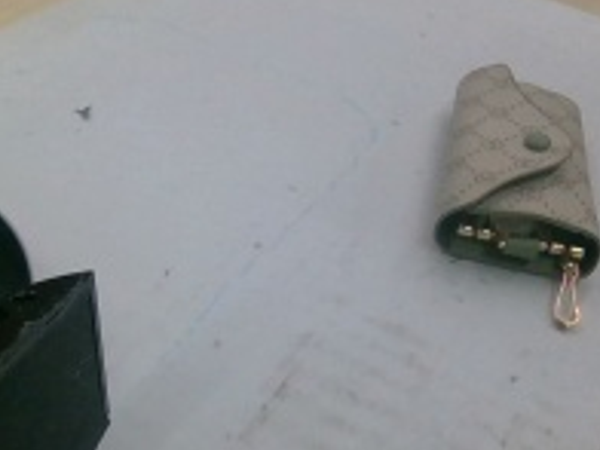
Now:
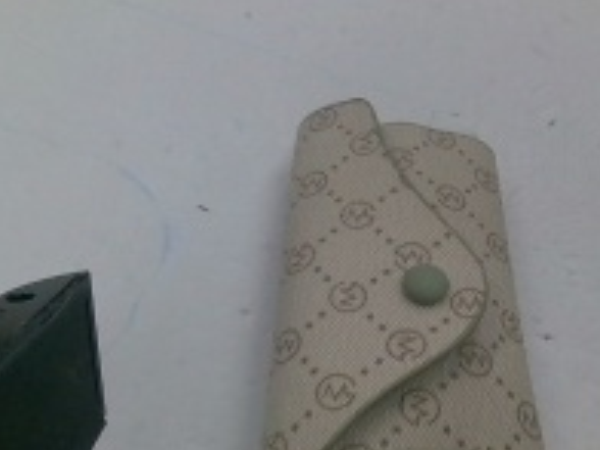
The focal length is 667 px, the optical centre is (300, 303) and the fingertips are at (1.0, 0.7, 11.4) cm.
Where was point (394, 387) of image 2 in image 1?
[517, 179]
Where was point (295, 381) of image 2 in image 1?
[462, 174]
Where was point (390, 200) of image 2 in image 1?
[518, 107]
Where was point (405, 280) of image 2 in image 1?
[526, 139]
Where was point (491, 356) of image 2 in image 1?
[572, 185]
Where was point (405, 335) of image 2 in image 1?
[525, 160]
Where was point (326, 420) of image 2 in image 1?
[479, 187]
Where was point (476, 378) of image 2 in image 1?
[563, 189]
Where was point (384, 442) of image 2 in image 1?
[510, 205]
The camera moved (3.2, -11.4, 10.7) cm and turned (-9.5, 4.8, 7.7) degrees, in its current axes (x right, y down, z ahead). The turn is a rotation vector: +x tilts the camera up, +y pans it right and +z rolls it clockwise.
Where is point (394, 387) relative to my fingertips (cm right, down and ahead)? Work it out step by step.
Match in image 1: (517, 179)
Lens distortion: small
Without the rotation = (517, 179) rotated by (9.5, -4.8, -7.7) degrees = (439, 39)
Disparity in y = 39 - 387 = -348 px
Pixels from centre = 39 - 303 = -264 px
Depth = (focal length · move down - pixels from centre · move ahead) / disparity = (667 · (-11.4) - (-264) · 10.7) / (-348) = (-7603.8 - (-2824.8)) / (-348) = -4779 / (-348) = 13.7 cm
Right of the camera = (x - centre x) · depth / focal length = (394 - 300) · 13.7 / 667 = 1.9 cm
Down from the camera = (y - centre y) · depth / focal length = (387 - 303) · 13.7 / 667 = 1.7 cm
Offset = (right, down, depth) - fingertips = (1.9, 1.7, 13.7) - (1.0, 0.7, 11.4) = (0.9, 1.0, 2.3) cm
Between the fingers? no
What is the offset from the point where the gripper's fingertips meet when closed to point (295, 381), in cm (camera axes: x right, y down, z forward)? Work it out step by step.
Match in image 1: (462, 174)
Lens distortion: small
Without the rotation = (462, 174) rotated by (9.5, -4.8, -7.7) degrees = (384, 40)
Disparity in y = 40 - 381 = -341 px
Pixels from centre = 40 - 303 = -263 px
Depth = (focal length · move down - pixels from centre · move ahead) / disparity = (667 · (-11.4) - (-263) · 10.7) / (-341) = (-7603.8 - (-2814.1)) / (-341) = -4789.7 / (-341) = 14.0 cm
Right of the camera = (x - centre x) · depth / focal length = (295 - 300) · 14.0 / 667 = -0.1 cm
Down from the camera = (y - centre y) · depth / focal length = (381 - 303) · 14.0 / 667 = 1.6 cm
Offset = (right, down, depth) - fingertips = (-0.1, 1.6, 14.0) - (1.0, 0.7, 11.4) = (-1.1, 0.9, 2.6) cm
Between the fingers? no
